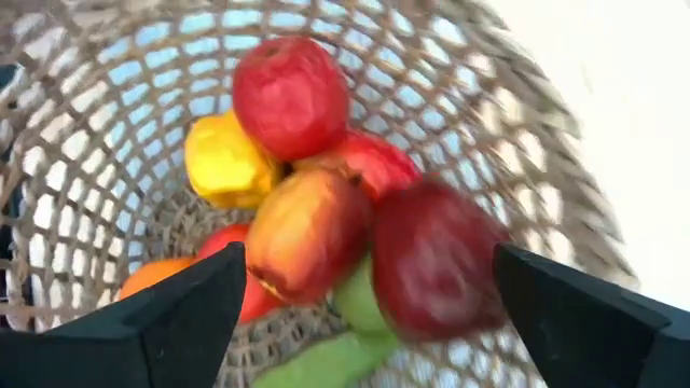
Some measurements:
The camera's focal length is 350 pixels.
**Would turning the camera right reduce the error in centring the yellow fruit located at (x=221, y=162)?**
No

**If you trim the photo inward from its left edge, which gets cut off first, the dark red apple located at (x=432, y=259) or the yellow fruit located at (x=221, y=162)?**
The yellow fruit

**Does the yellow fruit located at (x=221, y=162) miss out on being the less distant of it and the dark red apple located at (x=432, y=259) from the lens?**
Yes

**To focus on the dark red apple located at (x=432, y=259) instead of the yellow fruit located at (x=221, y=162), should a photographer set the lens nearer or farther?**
Nearer

